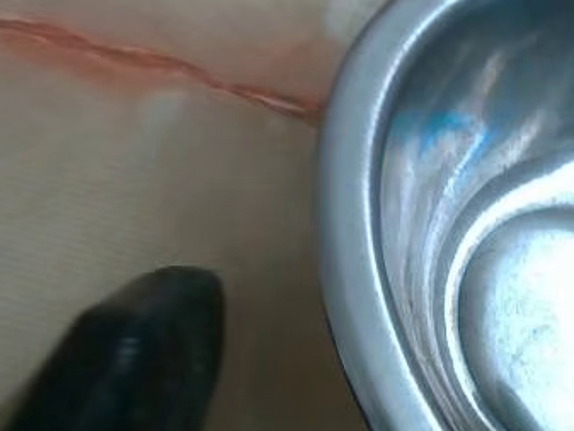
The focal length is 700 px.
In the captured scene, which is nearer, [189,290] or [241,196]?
[189,290]

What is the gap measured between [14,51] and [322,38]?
0.062 m

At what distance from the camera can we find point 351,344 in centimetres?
7.4

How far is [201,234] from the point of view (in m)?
0.126

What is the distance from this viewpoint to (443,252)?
0.127 meters

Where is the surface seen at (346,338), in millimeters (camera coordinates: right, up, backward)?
(6, -13, -75)

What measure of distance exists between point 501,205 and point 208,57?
0.067 metres

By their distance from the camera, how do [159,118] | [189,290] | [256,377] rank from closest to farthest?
[189,290] → [256,377] → [159,118]

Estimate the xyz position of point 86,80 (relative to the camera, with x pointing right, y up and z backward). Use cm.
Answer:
(-3.8, 2.5, -14.0)

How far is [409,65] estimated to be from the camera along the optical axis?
0.323 feet

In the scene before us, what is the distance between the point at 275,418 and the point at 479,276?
4.9cm

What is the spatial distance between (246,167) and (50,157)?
34mm

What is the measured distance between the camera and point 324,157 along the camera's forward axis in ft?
0.290

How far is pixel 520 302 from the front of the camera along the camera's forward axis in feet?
0.427

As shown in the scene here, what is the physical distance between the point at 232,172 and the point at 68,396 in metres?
0.074

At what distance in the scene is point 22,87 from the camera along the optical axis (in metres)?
0.137

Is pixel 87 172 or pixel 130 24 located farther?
pixel 130 24

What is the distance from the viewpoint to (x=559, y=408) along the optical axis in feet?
0.399

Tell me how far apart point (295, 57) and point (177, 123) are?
0.102 feet

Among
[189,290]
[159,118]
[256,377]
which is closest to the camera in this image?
[189,290]

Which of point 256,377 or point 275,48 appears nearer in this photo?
point 256,377

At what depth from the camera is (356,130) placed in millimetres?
90

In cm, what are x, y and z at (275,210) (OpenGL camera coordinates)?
(-0.2, 0.1, -13.1)
